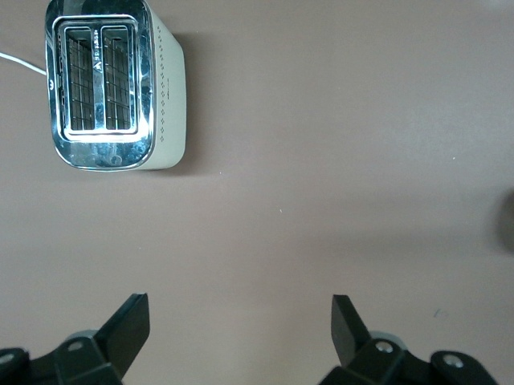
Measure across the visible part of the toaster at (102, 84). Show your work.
True span ≈ 20.6 cm
Edges: (47, 86), (185, 82)
Apparent span = √((185 − 47)² + (86 − 82)²) = 138 px
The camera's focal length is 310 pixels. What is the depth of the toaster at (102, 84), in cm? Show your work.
Distance from the camera = focal length × true span ÷ apparent span = 310 × 20.6 ÷ 138 = 46.3 cm
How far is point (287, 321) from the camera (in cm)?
63.2
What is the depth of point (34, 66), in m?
0.602
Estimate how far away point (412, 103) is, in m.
0.578
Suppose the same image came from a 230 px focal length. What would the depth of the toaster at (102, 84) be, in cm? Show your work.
Distance from the camera = focal length × true span ÷ apparent span = 230 × 20.6 ÷ 138 = 34.3 cm
